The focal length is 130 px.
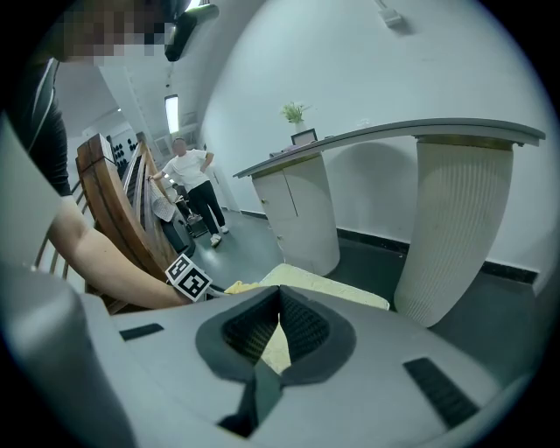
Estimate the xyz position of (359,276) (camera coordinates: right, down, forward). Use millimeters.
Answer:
(485, 332, 712)

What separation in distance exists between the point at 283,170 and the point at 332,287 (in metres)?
0.448

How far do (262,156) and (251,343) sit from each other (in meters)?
1.541

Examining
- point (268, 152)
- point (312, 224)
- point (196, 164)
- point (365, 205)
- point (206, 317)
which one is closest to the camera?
point (206, 317)

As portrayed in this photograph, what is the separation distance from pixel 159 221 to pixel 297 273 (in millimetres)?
1865

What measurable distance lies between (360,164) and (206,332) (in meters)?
0.913

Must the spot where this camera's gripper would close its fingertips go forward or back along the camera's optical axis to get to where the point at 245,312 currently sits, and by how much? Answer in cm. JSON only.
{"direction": "back", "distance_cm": 4.1}

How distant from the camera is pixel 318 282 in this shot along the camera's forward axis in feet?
1.097

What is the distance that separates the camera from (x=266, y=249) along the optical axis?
4.366 feet

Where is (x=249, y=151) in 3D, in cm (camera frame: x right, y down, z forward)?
(-37.4, -86.7, 150.0)

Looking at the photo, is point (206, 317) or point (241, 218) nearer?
point (206, 317)

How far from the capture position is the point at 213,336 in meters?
0.044

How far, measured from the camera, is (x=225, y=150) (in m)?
1.997

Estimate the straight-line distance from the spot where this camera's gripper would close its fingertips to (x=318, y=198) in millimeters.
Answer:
549

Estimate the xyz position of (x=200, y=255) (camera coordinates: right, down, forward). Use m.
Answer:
(-1.129, 0.469, 1.696)

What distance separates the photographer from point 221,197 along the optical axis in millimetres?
3656

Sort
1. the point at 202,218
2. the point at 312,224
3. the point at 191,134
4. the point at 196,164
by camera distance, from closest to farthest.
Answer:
the point at 312,224 < the point at 196,164 < the point at 202,218 < the point at 191,134

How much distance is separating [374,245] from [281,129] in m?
1.184

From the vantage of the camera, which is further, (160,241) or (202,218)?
(202,218)

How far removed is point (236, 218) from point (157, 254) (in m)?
1.866

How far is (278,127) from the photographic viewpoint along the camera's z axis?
99.6 centimetres

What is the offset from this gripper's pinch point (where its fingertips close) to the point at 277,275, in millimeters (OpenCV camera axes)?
(-1, 119, 305)

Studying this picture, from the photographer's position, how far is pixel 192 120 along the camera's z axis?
236.0 centimetres

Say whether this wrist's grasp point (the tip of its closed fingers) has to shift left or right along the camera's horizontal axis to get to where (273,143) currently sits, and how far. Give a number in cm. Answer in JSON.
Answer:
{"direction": "left", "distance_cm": 5.7}

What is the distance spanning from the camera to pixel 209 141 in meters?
2.371

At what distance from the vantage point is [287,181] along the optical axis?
53.8cm

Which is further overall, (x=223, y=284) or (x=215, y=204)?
(x=215, y=204)
